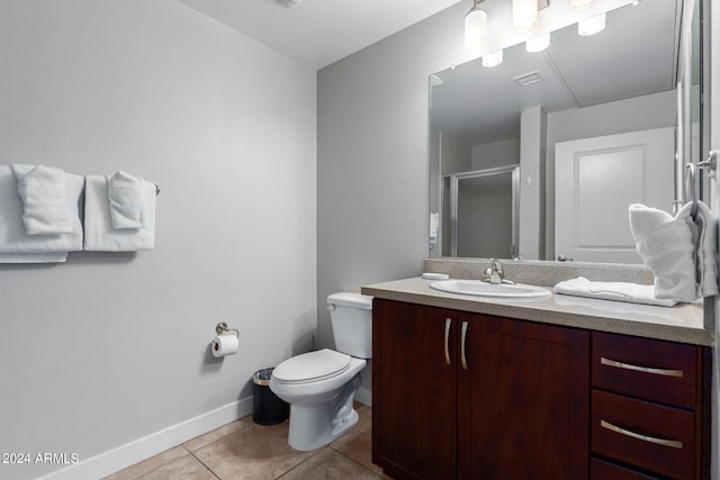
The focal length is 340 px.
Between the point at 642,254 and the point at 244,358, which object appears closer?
the point at 642,254

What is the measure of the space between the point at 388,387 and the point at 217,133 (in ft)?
5.57

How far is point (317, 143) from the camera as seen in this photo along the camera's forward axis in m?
2.59

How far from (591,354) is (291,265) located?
186 cm

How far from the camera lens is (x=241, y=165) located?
6.98 feet

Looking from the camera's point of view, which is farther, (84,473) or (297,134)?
(297,134)

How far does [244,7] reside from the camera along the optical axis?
187 cm

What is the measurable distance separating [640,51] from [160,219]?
2344mm

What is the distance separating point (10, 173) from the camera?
52.7 inches

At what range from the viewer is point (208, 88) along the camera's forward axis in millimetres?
1972

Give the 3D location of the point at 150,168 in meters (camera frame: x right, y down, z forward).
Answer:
(-1.08, -0.37, 1.75)

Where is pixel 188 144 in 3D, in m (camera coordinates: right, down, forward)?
(-0.96, -0.53, 1.89)

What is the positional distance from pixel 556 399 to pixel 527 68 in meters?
1.50

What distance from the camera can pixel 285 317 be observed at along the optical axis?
238 cm

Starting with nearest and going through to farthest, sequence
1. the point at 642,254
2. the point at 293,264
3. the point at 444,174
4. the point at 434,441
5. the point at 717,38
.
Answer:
the point at 717,38 < the point at 642,254 < the point at 434,441 < the point at 444,174 < the point at 293,264

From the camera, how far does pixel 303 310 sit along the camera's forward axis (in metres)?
2.51

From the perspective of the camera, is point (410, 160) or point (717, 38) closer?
point (717, 38)

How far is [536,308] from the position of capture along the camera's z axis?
1.09 meters

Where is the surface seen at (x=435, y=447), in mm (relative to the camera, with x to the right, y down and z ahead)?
(305, 837, 1359)

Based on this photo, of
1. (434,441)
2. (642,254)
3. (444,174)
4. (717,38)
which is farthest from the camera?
(444,174)

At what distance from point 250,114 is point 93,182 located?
986mm

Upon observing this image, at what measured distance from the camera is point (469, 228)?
1.86 m

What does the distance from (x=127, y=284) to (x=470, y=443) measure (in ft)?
5.57
